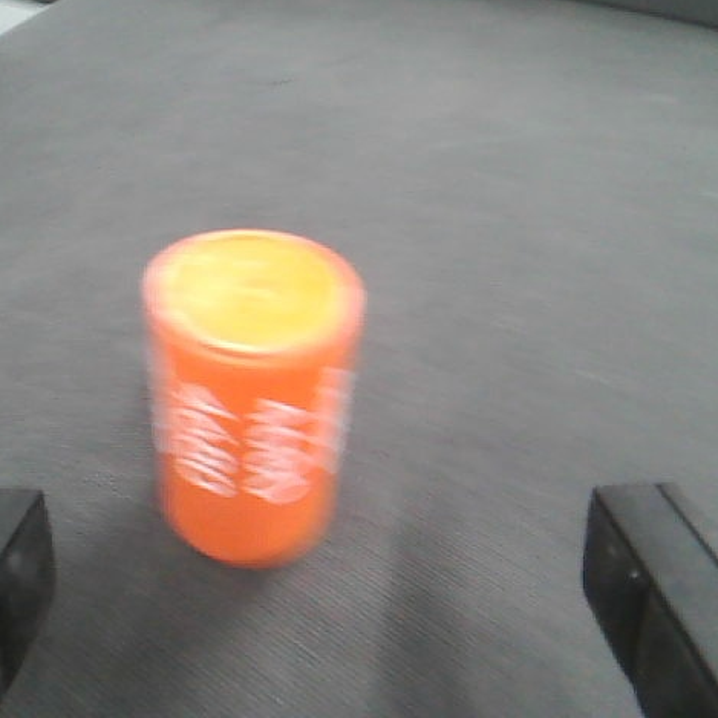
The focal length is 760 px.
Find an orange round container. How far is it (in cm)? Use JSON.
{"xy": [254, 311], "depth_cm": 15.9}
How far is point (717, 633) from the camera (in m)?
0.083
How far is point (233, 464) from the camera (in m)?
0.173
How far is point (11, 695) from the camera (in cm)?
17.0
